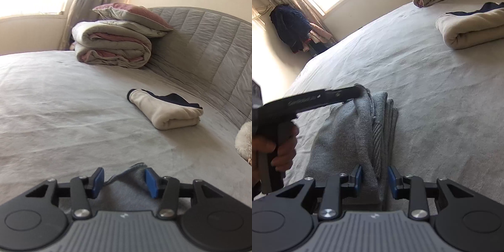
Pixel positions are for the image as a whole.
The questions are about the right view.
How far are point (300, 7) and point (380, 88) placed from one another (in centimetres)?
269.3

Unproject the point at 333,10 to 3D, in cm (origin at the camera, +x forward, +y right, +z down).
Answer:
(194.4, -71.0, -188.9)

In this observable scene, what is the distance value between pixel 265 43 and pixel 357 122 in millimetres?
2668

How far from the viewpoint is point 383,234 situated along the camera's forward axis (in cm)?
4.4

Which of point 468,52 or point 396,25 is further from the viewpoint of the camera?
point 396,25

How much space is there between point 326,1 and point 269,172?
2856 millimetres

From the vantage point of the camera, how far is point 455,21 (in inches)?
9.38

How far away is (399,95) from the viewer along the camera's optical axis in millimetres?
277

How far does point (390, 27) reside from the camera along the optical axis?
0.683 meters

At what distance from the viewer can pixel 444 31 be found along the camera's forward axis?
26.0 cm

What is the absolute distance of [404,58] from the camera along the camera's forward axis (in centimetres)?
36.2

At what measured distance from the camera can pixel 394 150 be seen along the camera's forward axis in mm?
204

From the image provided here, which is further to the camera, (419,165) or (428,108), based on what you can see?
(428,108)

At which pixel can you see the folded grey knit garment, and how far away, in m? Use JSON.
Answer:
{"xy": [351, 138], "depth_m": 0.163}

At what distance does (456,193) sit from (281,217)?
3.40 inches

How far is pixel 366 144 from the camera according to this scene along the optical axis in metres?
0.151

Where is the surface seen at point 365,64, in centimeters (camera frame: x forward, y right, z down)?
(48.9, -4.0, -20.6)

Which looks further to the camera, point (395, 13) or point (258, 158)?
point (395, 13)
